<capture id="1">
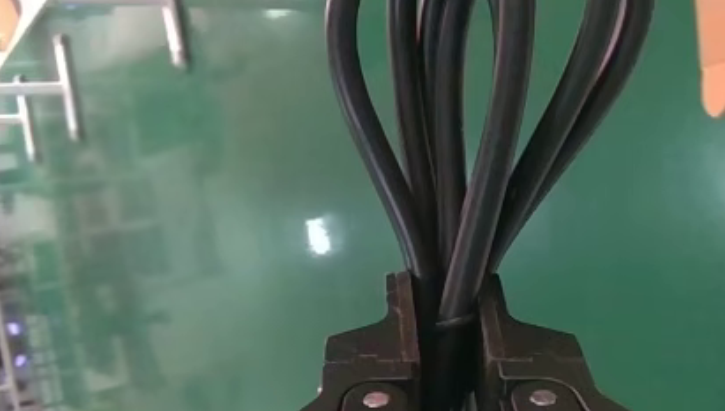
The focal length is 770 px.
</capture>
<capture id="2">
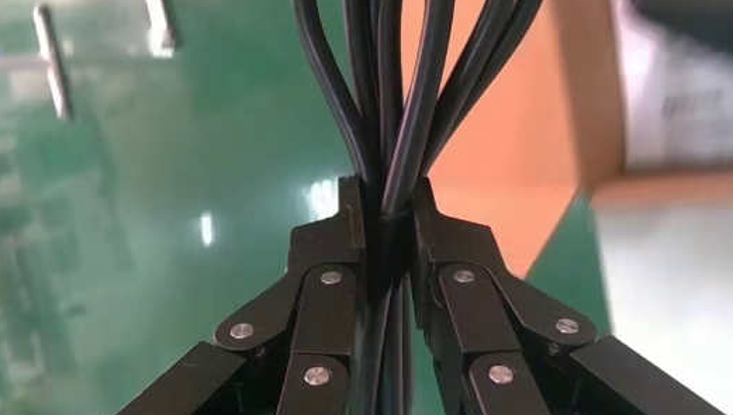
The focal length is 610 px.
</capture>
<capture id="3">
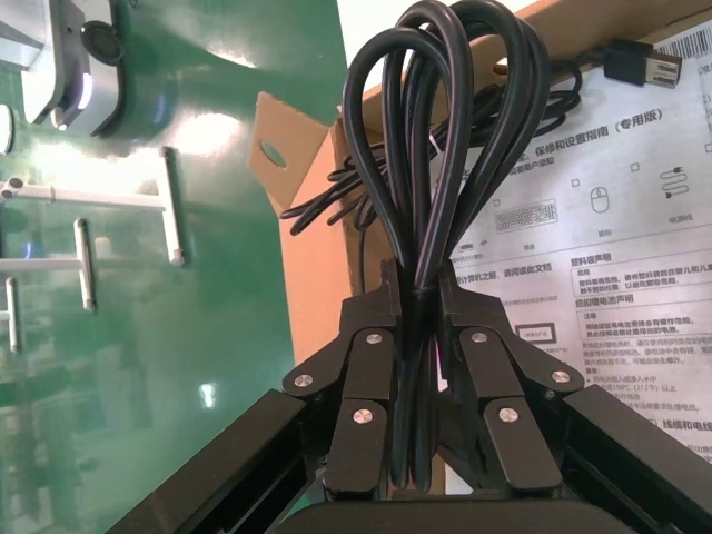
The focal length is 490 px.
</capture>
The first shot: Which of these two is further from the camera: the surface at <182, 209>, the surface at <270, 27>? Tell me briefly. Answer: the surface at <182, 209>
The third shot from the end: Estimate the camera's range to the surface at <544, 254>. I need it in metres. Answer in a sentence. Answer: The surface at <544, 254> sits about 1.59 metres away.
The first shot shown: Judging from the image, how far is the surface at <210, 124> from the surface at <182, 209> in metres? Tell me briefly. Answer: ~0.37 metres
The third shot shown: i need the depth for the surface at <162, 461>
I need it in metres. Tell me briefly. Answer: Around 1.90 metres.
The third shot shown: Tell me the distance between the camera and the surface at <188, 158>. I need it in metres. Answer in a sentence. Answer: The depth is 1.84 metres.
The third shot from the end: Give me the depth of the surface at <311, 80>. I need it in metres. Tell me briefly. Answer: Roughly 2.09 metres.
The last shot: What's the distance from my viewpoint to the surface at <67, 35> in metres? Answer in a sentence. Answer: That's 2.12 metres.
